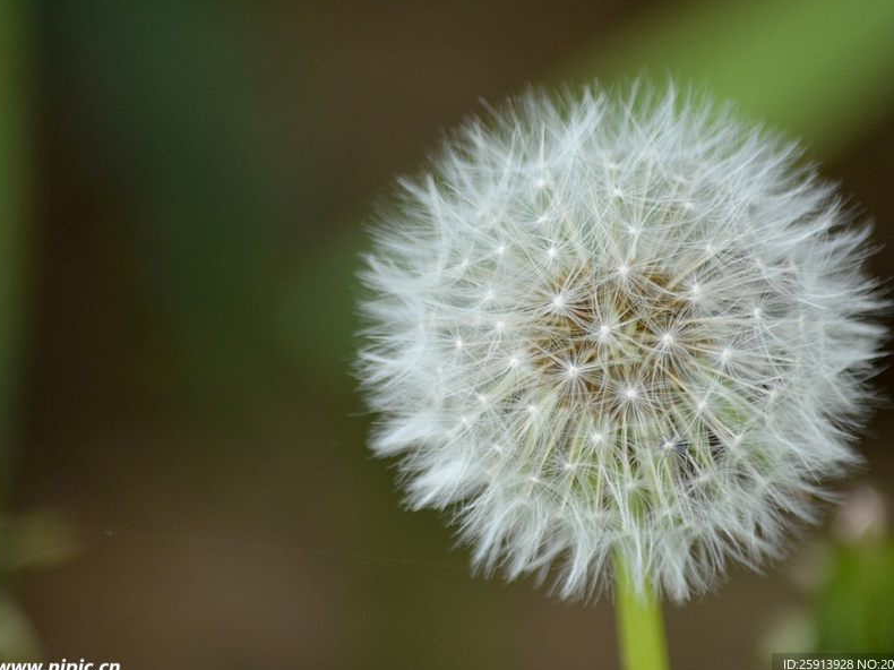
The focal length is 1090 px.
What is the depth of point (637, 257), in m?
0.090
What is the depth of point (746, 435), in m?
0.090
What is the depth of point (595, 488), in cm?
8.9
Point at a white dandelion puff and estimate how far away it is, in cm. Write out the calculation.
Pixel: (618, 340)
Edge pixels: (363, 274), (864, 404)
Size in the image = √((864 − 363)² + (404 − 274)²) = 518 px
True size ≈ 4.4 cm
Depth = focal length × true size ÷ size in the image = 1090 × 4.4 ÷ 518 = 9.3 cm
